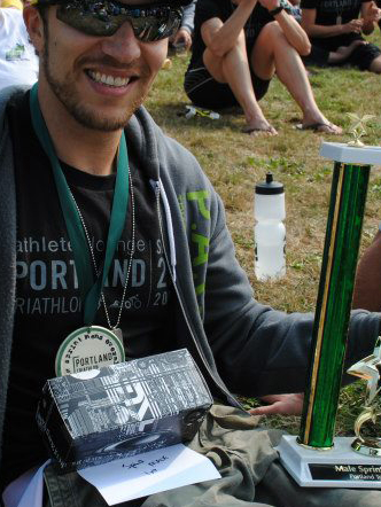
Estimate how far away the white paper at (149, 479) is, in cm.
218.2
